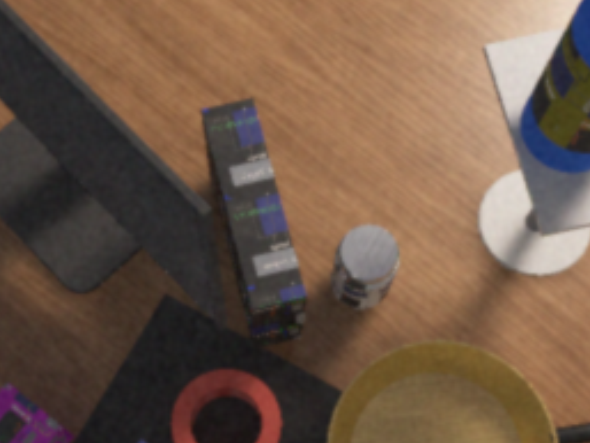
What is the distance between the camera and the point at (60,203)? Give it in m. ~1.146 meters.
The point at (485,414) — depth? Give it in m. ~1.078 meters.
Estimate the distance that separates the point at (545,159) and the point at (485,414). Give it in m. ~0.324 meters.
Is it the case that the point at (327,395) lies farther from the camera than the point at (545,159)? Yes.
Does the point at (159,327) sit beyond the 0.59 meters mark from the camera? Yes.
